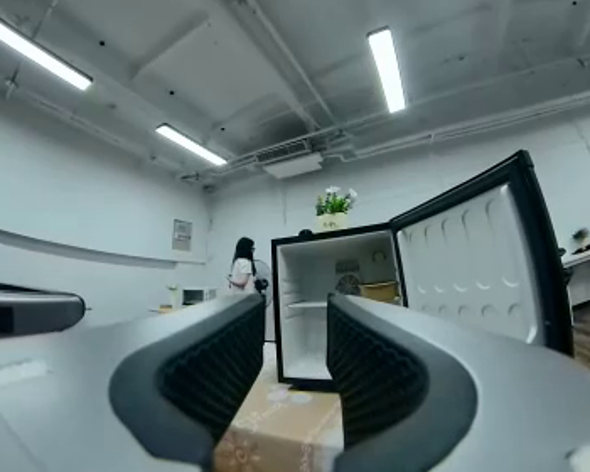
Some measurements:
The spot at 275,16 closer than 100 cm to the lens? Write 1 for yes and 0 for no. 0
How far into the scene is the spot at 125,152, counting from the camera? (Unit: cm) 353.9 cm
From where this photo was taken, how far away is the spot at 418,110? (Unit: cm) 323.8 cm
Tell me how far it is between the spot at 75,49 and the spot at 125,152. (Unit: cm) 196.3 cm
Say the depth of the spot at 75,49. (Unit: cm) 170.5 cm
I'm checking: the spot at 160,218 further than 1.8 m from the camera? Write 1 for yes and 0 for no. 1
